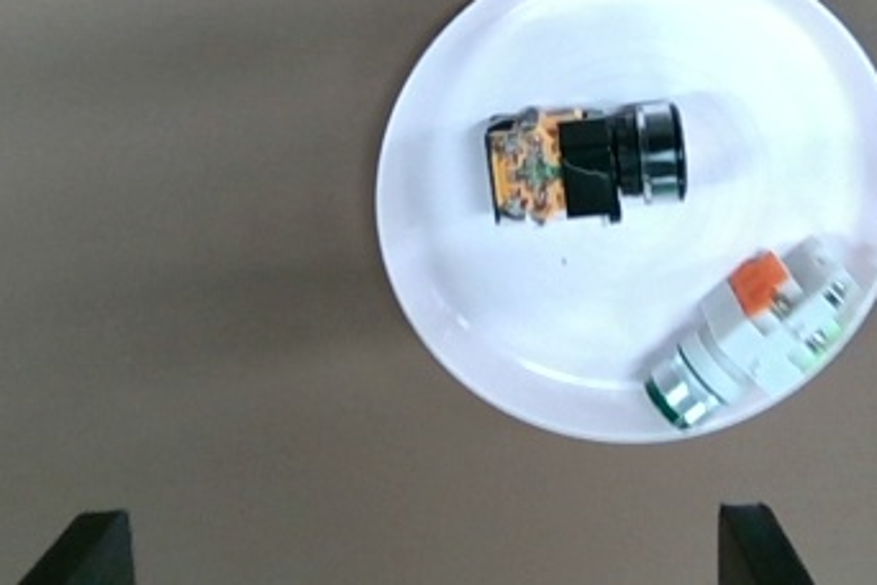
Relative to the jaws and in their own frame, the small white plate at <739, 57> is 4.0 inches to the right, 2.9 inches up and 7.7 inches forward.
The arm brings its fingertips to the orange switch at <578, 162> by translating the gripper 1.6 inches to the right, 1.6 inches up and 6.9 inches forward.
